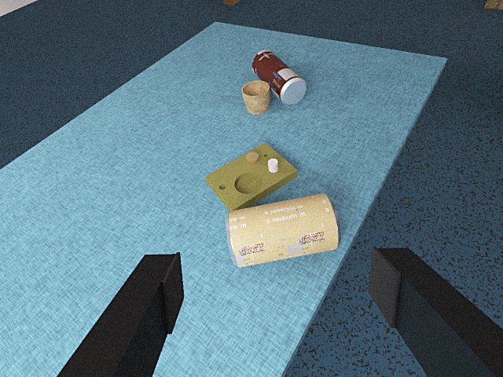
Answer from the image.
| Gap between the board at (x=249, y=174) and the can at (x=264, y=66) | 10.6 centimetres |
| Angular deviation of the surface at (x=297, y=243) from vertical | 28 degrees |
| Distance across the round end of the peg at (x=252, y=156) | 1.9 centimetres |
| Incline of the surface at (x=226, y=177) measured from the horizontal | 0 degrees |
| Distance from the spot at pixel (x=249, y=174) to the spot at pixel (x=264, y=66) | 24.5 centimetres |
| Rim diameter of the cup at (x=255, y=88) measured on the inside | 4.6 centimetres |
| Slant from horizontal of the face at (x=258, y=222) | 8 degrees |
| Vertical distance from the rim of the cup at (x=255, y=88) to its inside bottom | 3.8 centimetres |
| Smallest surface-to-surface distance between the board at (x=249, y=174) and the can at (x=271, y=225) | 2.5 centimetres |
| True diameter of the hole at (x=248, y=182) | 4.0 centimetres |
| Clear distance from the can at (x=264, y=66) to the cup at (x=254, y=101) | 0.9 centimetres |
